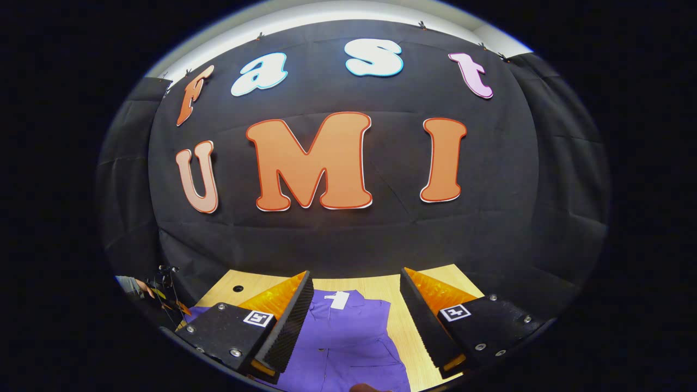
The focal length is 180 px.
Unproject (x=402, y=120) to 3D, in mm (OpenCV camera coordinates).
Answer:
(151, -263, 428)

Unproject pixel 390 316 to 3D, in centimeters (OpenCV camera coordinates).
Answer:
(13.4, 41.9, 43.9)

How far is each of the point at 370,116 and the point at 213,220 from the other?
2.261ft

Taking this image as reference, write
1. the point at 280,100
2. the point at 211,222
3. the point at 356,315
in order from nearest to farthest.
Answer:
the point at 280,100
the point at 356,315
the point at 211,222

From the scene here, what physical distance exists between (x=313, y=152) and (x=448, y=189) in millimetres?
449

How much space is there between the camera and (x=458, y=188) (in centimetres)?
52.1

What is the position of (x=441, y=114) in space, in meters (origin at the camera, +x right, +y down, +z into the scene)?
(0.283, -0.306, 0.420)

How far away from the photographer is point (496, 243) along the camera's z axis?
634 millimetres

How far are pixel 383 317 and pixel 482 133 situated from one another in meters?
0.782

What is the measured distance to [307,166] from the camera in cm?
45.8

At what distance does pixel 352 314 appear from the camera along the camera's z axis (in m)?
0.460

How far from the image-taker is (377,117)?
0.423m

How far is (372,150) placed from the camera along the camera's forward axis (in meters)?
0.458

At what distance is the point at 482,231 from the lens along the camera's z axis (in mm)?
606

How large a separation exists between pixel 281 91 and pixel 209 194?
1.533ft

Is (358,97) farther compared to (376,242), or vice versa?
(376,242)

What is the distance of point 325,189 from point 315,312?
459 mm

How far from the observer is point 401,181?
50.0 centimetres

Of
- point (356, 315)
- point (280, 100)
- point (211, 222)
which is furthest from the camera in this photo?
point (211, 222)

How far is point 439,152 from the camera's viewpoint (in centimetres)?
46.8

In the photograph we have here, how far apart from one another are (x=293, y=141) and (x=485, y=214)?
0.784m

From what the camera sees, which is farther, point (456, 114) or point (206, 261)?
point (206, 261)

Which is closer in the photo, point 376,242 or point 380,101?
point 380,101
